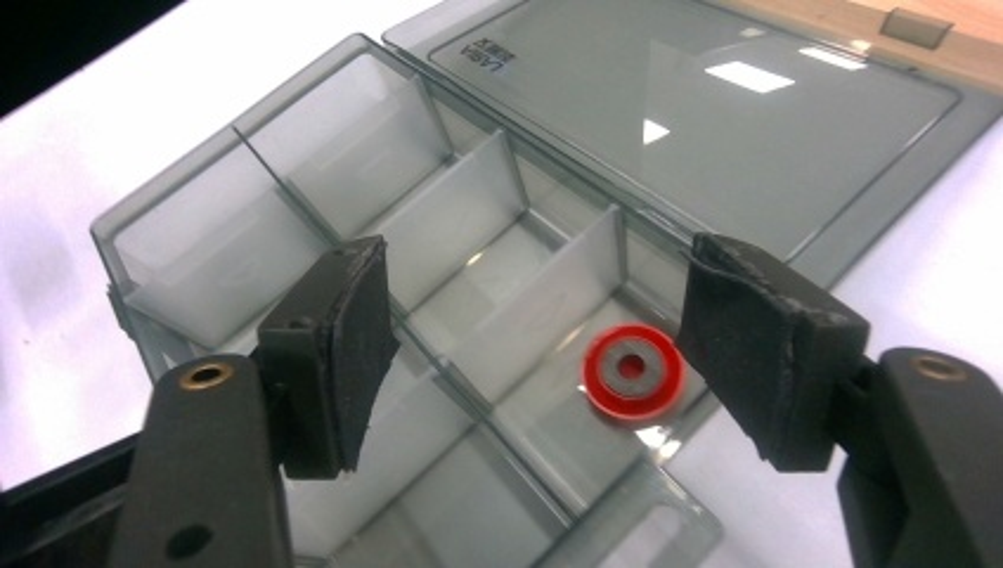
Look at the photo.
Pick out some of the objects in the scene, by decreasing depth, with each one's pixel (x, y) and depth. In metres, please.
- clear plastic compartment box: [538, 178], 0.176 m
- red ring: [606, 401], 0.148 m
- gray metal washer: [646, 384], 0.145 m

